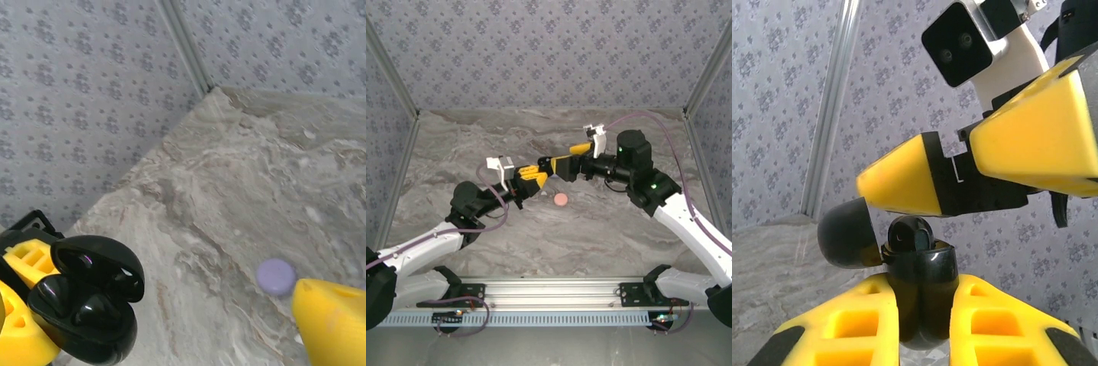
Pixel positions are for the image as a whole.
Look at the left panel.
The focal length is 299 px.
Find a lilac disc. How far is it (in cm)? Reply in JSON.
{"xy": [277, 276], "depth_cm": 38.8}
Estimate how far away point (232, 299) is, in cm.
41.5
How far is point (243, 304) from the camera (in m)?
0.403
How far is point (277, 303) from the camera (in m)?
0.382
